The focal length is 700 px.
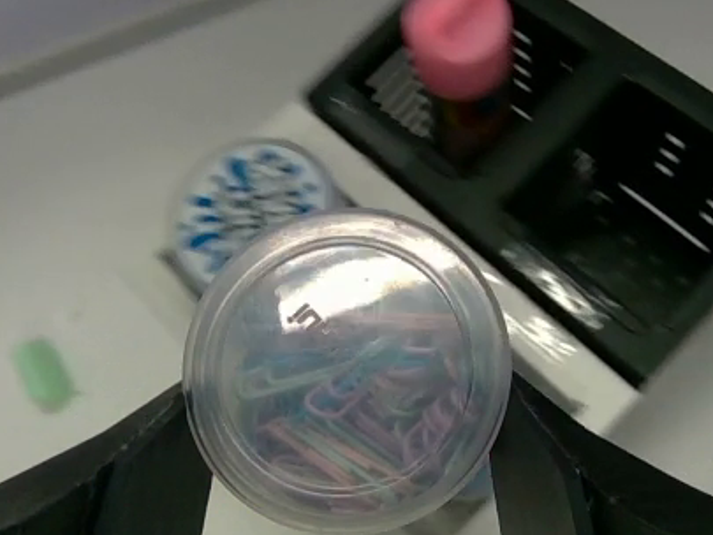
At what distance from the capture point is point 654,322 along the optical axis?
24.1cm

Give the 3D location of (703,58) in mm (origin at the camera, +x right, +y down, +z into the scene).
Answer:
(208, -125, 414)

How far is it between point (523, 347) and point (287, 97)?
0.929 feet

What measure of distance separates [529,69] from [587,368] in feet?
0.449

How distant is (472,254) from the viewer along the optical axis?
0.871ft

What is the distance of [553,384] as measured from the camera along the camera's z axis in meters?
0.239

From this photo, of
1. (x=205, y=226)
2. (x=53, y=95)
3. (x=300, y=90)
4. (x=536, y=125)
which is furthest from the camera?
(x=53, y=95)

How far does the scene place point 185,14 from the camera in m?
0.524

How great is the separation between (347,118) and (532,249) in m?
0.096

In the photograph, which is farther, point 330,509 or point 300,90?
point 300,90

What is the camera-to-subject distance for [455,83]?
0.280 meters

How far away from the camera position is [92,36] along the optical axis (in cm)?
53.8

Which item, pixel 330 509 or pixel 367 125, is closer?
pixel 330 509

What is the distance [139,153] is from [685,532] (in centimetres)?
46.3

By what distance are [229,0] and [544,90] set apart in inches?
12.10

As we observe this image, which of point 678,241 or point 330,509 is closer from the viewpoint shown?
point 330,509

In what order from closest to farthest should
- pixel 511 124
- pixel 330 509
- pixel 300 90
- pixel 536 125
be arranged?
pixel 330 509 → pixel 536 125 → pixel 511 124 → pixel 300 90

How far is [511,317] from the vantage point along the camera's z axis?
0.252 m

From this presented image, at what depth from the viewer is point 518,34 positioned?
299 mm

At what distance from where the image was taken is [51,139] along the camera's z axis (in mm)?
501

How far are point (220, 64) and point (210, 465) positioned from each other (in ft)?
1.342

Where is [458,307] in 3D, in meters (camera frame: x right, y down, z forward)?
(0.019, 0.008, 0.131)

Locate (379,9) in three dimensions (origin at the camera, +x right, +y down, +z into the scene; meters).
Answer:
(0.016, -0.175, 0.479)
